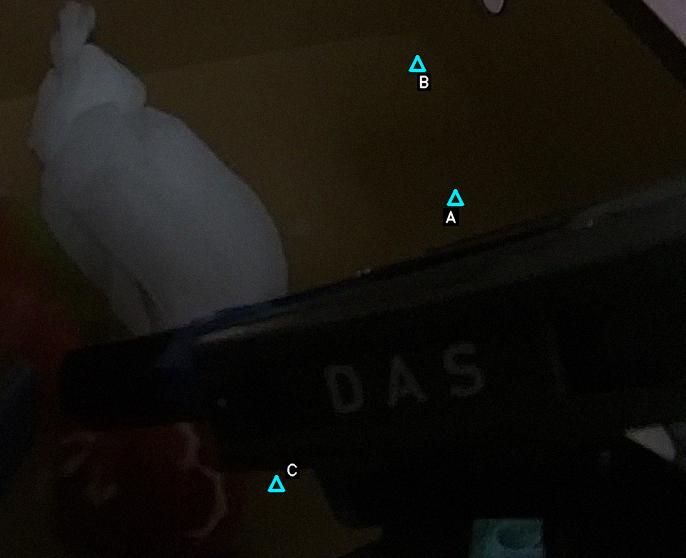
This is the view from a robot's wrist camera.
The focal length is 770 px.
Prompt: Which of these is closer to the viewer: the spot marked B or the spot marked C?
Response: the spot marked C

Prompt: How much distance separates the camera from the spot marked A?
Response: 363 millimeters

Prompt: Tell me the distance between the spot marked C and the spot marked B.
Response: 250 millimeters

